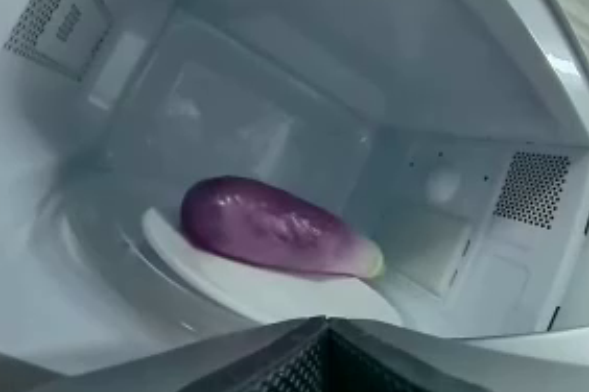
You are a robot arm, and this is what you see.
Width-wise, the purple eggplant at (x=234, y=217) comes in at 0.041 metres.
